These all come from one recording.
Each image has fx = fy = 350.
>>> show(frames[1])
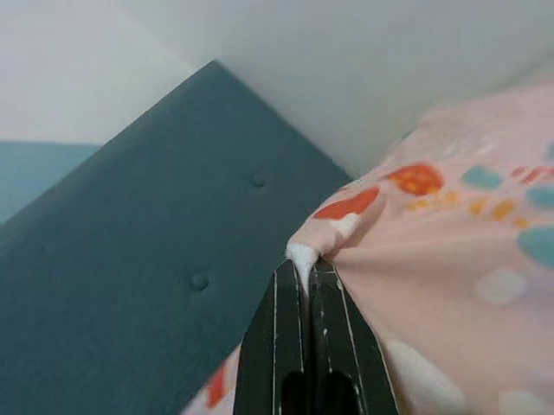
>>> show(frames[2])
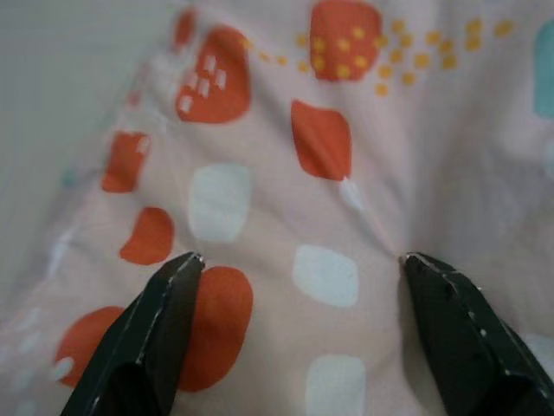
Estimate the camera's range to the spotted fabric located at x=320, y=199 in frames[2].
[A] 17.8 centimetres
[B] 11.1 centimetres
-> B
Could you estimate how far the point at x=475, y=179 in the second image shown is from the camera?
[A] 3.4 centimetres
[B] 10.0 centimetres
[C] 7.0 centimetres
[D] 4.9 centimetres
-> B
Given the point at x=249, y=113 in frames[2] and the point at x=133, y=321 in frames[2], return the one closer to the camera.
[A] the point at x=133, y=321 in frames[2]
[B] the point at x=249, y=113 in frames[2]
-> A
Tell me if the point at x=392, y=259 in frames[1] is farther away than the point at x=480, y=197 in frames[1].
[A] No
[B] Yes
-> A
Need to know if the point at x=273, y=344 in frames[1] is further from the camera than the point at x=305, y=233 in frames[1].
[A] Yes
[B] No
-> B
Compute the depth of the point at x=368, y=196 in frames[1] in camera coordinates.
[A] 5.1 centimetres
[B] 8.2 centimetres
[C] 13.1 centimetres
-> C
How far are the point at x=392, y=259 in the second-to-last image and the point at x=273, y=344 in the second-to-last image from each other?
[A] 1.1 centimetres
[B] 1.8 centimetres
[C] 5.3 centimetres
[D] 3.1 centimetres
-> C
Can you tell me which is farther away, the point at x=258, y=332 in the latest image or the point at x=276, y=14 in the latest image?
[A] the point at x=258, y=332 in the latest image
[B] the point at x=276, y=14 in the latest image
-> B
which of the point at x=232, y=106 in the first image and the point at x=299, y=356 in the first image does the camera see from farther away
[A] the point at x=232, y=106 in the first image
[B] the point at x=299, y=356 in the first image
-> A
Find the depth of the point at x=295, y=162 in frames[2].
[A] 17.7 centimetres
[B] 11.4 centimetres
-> B
